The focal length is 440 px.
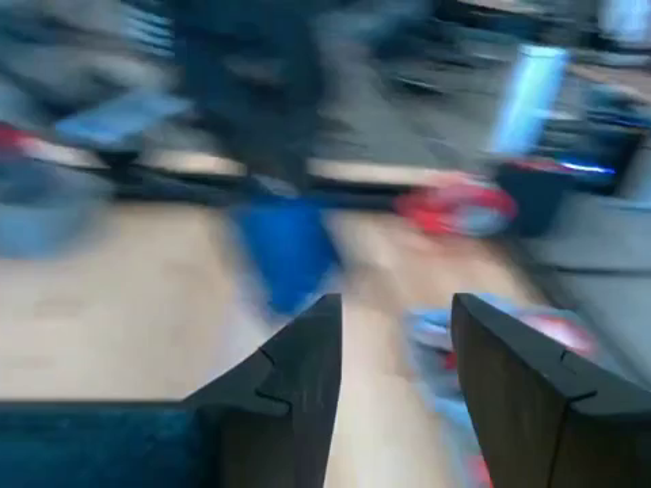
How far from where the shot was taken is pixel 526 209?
7.894 feet

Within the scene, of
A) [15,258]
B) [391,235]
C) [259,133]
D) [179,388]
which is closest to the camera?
[259,133]

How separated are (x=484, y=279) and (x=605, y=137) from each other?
324.6cm

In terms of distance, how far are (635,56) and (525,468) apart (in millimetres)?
4421

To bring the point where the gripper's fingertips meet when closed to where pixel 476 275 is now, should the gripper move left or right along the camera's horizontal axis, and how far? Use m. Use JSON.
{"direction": "right", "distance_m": 0.190}

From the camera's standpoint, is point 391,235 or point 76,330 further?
point 391,235

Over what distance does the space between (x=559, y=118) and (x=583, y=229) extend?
3.723 feet

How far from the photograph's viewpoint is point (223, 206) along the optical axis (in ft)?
2.153

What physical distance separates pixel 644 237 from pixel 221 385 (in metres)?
3.346

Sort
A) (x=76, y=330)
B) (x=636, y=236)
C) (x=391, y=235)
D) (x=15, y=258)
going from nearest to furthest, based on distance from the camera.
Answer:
(x=76, y=330) < (x=15, y=258) < (x=391, y=235) < (x=636, y=236)

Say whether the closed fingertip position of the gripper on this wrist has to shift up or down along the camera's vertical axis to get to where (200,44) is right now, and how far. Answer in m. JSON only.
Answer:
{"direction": "up", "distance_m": 0.107}

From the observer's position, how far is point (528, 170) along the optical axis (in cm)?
226.3

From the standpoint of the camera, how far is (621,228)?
2744 mm

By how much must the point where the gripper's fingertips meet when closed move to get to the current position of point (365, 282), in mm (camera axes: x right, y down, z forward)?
(32, 30, 434)

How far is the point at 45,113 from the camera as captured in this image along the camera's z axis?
0.578 metres

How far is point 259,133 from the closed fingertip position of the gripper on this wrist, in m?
0.119

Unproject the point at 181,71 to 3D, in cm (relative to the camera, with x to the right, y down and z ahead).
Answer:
(-6.5, -7.8, 20.1)

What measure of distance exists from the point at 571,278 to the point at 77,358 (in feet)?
7.590

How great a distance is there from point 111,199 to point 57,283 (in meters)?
0.186

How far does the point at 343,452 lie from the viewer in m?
0.350

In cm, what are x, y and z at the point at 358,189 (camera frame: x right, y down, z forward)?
(5.8, -9.4, 73.9)

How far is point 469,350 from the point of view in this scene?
0.289ft

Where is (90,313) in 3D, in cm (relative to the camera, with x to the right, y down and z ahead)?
(-23.3, 7.0, 45.0)

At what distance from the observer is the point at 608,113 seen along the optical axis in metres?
3.085

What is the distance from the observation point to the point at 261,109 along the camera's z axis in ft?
0.644

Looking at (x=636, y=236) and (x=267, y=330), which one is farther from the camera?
(x=636, y=236)

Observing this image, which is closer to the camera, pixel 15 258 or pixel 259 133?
pixel 259 133
